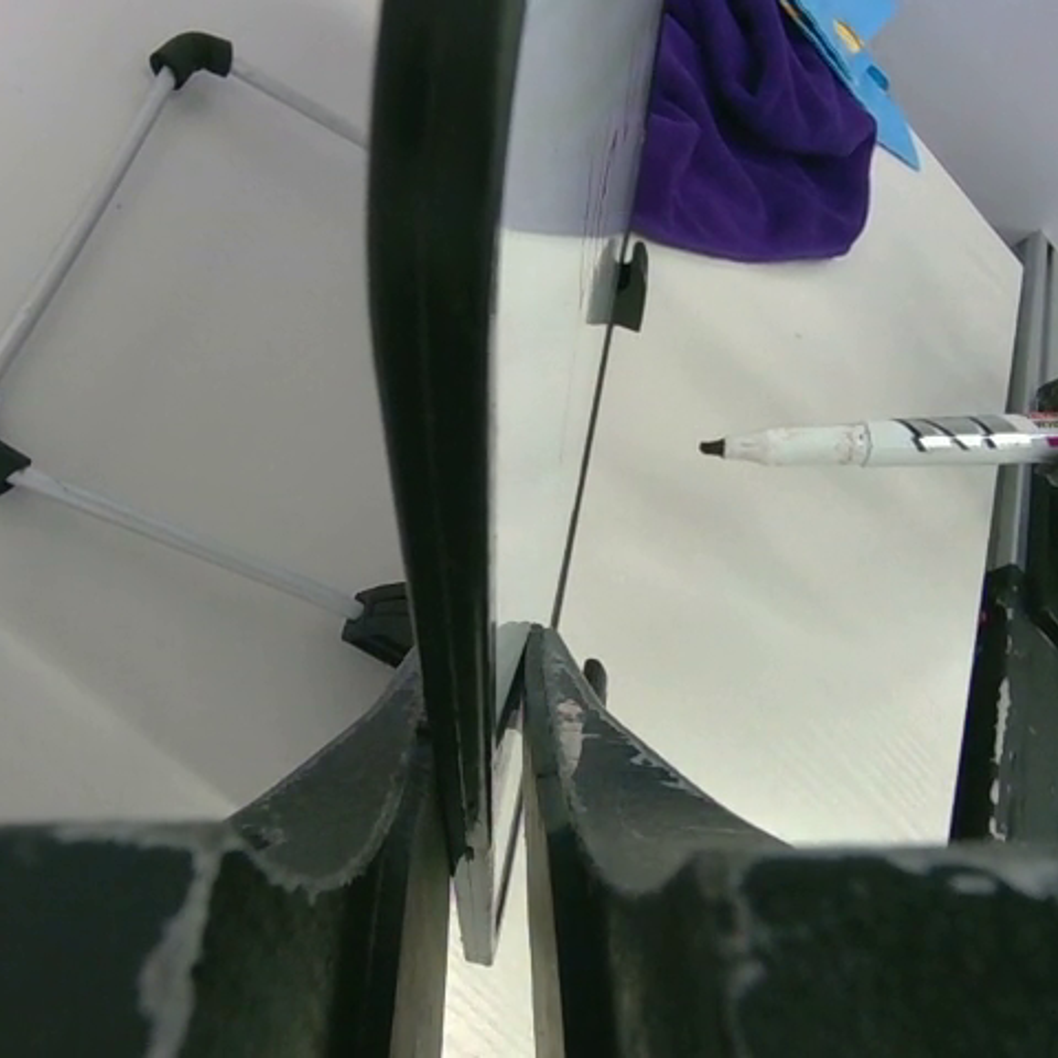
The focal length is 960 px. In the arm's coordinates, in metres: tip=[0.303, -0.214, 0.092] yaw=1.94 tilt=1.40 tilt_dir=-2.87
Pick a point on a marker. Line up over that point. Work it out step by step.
Marker: at (948, 439)
Spot straight below the gripper: (278, 775)
Offset right in the picture ~ 0.091 m
Offset up in the picture ~ 0.054 m
Picture right, in the arm's axes = (cos(yaw), sin(yaw)) = (cos(1.94), sin(1.94)) = (-0.361, 0.933)
Picture up, in the arm's axes = (-sin(yaw), cos(yaw)) = (-0.933, -0.361)
Move = offset right * picture right + offset up * picture up = 0.091 * (-0.361, 0.933) + 0.054 * (-0.933, -0.361) = (-0.083, 0.065) m
Goal = tip + move = (0.303, -0.214) + (-0.083, 0.065) = (0.220, -0.149) m
Length of the move = sqrt((-0.083)**2 + 0.065**2) = 0.105 m
Lined up before moving (within 0.02 m)? 0.105 >= 0.02, so no
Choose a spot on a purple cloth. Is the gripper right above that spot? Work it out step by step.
Purple cloth: at (761, 131)
Spot straight below the gripper: (278, 775)
Offset right in the picture ~ 0.188 m
Offset up in the picture ~ 0.315 m
Picture right, in the arm's axes = (cos(yaw), sin(yaw)) = (cos(1.94), sin(1.94)) = (-0.361, 0.933)
Picture up, in the arm's axes = (-sin(yaw), cos(yaw)) = (-0.933, -0.361)
Move = offset right * picture right + offset up * picture up = 0.188 * (-0.361, 0.933) + 0.315 * (-0.933, -0.361) = (-0.362, 0.062) m
Goal = tip + move = (0.303, -0.214) + (-0.362, 0.062) = (-0.059, -0.152) m
Length of the move = sqrt((-0.362)**2 + 0.062**2) = 0.367 m
Lined up (within 0.02 m)? 0.367 >= 0.02, so no
